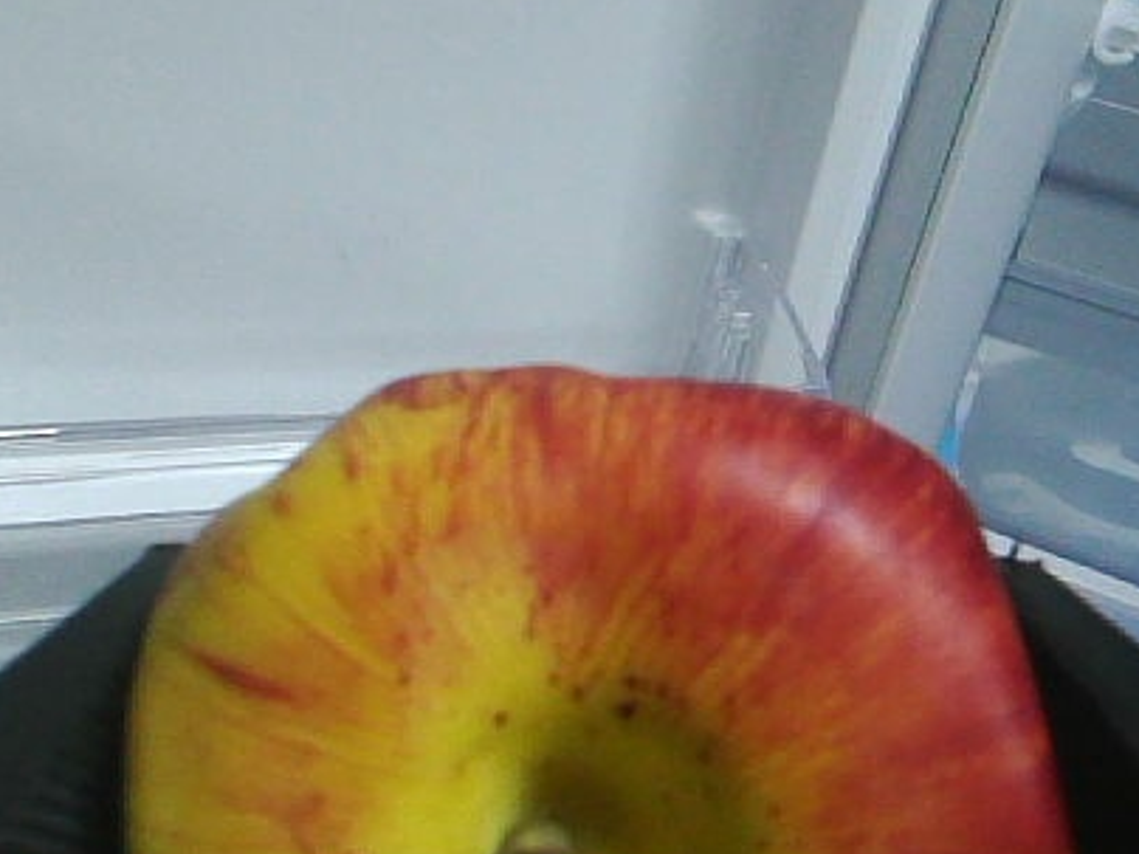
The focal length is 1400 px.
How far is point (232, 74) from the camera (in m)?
0.38
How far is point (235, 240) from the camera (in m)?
0.41
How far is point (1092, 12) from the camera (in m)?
0.40
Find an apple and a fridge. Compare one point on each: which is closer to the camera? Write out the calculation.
Apple: pixel (585, 700), depth ≈ 9.0 cm
Fridge: pixel (990, 60), depth ≈ 40.3 cm
Comparison: 9.0 < 40.3
Closer: apple
